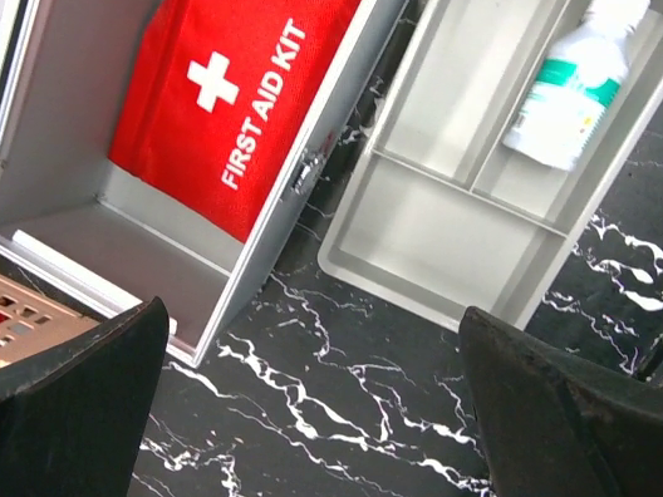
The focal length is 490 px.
> What's the distance from my viewpoint to the point at (241, 57)? I need it in inches.
I'd estimate 11.9 in.
> Please determine how far apart the point at (241, 57) and the point at (312, 126) are. I need it in inches.
My estimate is 4.2 in.
> What distance is the point at (450, 143) from the camera at? I need it in inches.
Looks like 13.2 in.
> What distance separates the point at (312, 126) from the camera? I need it in inches.
9.1 in.
